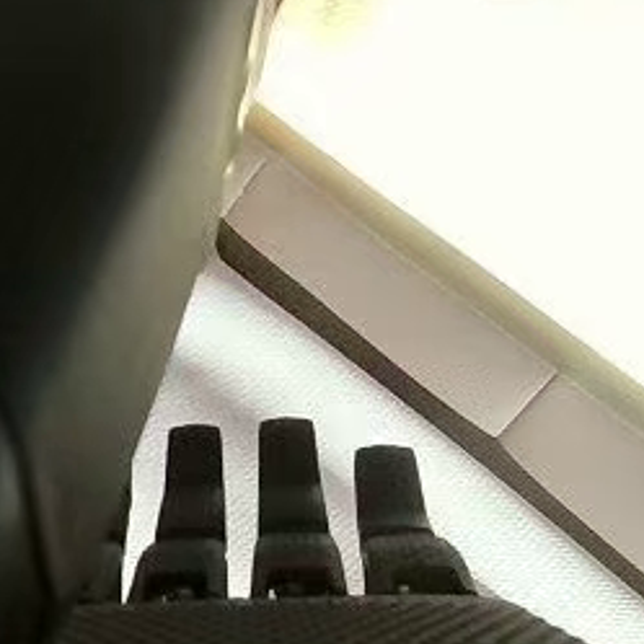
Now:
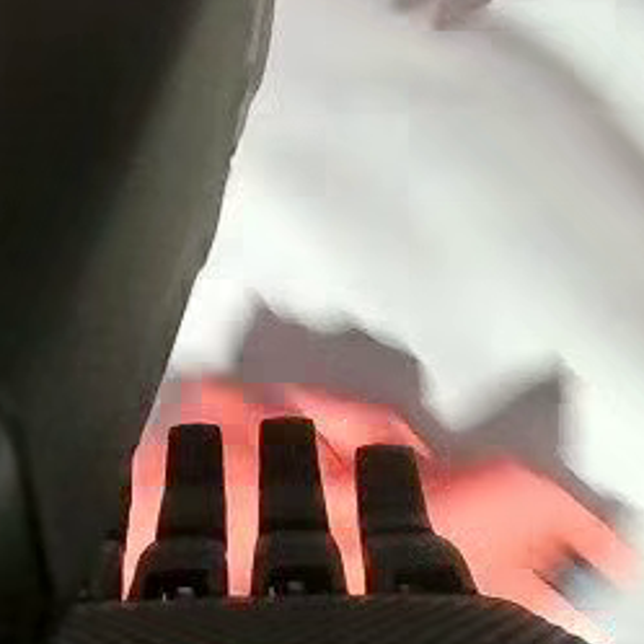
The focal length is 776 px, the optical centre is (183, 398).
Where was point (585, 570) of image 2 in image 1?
out of view
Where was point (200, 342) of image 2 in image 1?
out of view
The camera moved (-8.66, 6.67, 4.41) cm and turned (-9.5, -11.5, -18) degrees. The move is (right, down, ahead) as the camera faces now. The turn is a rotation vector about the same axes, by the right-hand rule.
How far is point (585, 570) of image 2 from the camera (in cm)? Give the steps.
Same point in image 1: out of view, so can't triangulate
Depth by eye ≈ 29.6 cm
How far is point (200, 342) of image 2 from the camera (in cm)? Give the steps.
Same point in image 1: out of view, so can't triangulate
Depth by eye ≈ 35.9 cm
